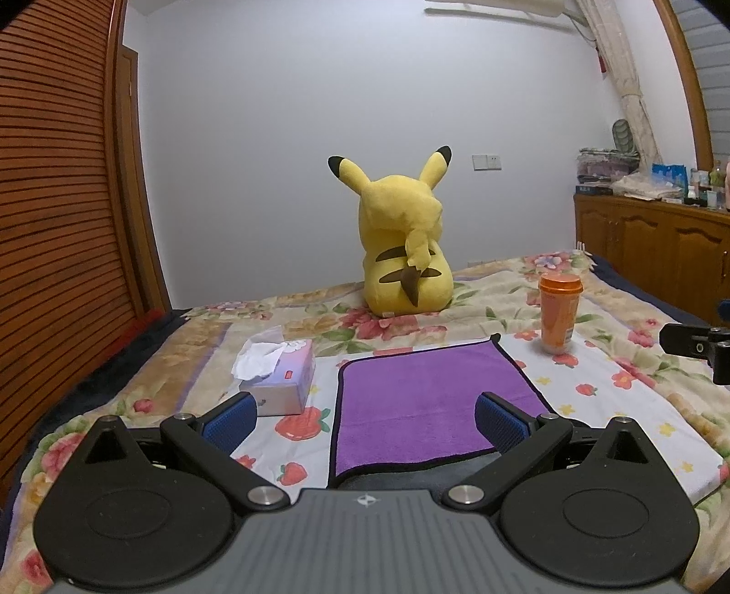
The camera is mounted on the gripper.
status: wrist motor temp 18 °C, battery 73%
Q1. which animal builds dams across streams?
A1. the beaver

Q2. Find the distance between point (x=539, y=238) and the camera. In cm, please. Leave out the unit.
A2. 184.7

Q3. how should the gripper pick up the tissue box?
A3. Grip it gently by its sides so the cardboard doesn't crush and the loose tissue stays clear.

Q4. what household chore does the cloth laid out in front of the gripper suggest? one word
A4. folding

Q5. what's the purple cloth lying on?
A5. the strawberry-print white cloth

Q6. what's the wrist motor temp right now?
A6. 18 °C

